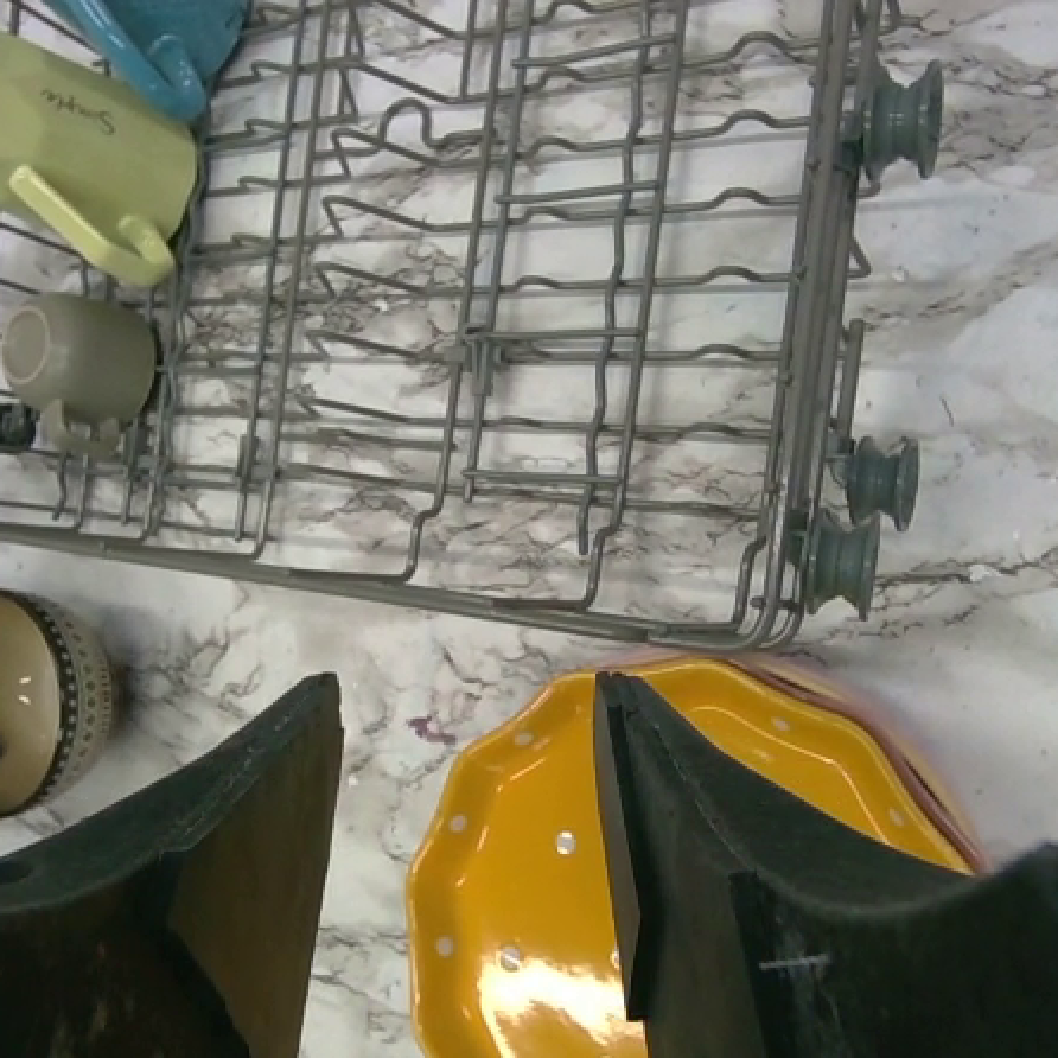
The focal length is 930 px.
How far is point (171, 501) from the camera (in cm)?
49.6
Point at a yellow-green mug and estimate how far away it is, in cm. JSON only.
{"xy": [22, 129], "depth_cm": 40.6}
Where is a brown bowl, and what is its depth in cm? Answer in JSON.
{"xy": [17, 670], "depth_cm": 47.8}
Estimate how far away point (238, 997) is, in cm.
9.4
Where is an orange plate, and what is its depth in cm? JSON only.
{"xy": [534, 1049], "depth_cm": 32.9}
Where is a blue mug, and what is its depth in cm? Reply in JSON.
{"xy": [164, 46], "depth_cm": 44.2}
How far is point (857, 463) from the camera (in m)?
0.289
